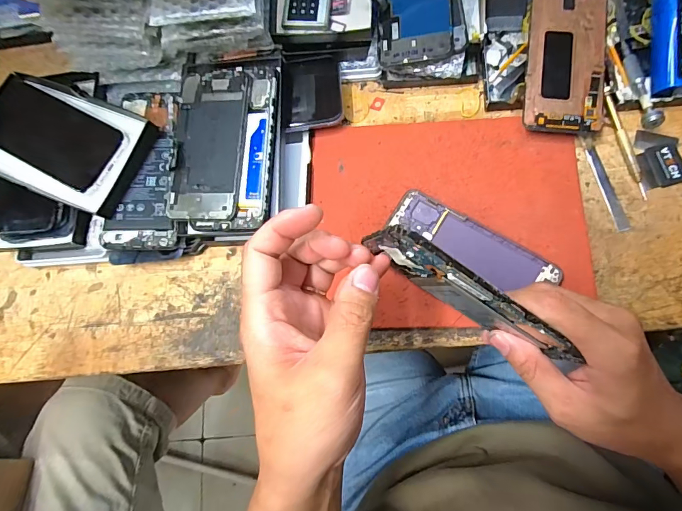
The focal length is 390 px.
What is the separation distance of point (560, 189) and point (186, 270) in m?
0.367

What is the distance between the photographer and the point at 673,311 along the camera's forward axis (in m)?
0.302

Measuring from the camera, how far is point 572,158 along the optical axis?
349mm

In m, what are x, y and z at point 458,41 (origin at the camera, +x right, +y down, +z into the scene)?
(0.110, -0.198, 0.354)

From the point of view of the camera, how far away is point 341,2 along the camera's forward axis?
382 mm

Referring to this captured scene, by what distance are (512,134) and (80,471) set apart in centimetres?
63.6

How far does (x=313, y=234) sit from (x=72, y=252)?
311 mm

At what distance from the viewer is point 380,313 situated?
0.352 metres

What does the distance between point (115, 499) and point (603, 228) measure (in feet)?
2.162

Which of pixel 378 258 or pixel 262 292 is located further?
pixel 378 258

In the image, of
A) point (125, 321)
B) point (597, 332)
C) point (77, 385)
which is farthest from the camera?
point (77, 385)

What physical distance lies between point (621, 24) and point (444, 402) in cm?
46.3

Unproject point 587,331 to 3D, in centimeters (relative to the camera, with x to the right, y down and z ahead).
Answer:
(13.9, 4.3, 20.7)

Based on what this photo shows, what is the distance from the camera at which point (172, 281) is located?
0.408 m

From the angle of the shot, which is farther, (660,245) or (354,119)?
(354,119)

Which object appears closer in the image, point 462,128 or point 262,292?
point 262,292

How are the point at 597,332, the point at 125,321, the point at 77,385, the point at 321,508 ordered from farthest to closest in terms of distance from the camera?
the point at 77,385, the point at 125,321, the point at 321,508, the point at 597,332

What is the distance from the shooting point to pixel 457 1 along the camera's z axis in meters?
0.361

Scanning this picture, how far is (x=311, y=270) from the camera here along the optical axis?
259 mm

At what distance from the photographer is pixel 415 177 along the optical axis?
1.233 ft

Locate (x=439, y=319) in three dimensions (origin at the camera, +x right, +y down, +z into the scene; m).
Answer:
(0.088, 0.056, 0.340)

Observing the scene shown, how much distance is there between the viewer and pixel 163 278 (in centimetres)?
41.0

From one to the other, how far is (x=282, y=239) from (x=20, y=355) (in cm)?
35.1
